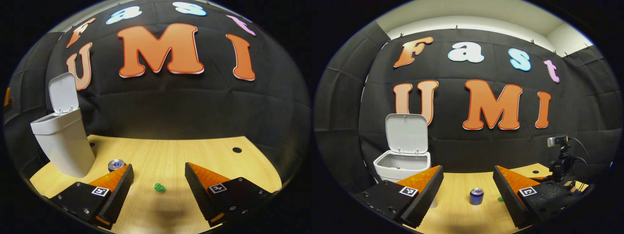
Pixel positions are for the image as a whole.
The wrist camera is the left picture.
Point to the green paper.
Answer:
(159, 187)

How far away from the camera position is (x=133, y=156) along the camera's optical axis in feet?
1.480

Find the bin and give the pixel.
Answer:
(63,146)

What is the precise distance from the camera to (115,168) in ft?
0.773

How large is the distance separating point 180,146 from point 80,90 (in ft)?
2.243

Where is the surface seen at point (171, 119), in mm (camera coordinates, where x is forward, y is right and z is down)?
(498, 71, 15)

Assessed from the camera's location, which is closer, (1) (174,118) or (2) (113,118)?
(1) (174,118)

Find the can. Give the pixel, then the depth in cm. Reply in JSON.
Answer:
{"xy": [116, 164], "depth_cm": 25.5}

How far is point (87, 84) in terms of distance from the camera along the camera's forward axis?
1.506 ft

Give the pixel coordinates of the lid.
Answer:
(63, 93)

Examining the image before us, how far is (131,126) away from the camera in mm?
561

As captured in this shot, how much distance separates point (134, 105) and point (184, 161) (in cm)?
37.0

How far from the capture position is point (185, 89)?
1.347 ft

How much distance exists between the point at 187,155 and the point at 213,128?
21.2 cm

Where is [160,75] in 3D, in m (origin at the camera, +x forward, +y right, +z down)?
(0.395, 0.018, -0.194)

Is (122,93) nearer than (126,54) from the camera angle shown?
No

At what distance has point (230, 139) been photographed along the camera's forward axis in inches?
18.78

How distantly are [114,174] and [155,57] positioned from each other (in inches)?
17.07

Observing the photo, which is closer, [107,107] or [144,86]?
[144,86]

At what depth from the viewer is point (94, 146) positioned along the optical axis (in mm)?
533

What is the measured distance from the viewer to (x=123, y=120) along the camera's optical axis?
54.7cm
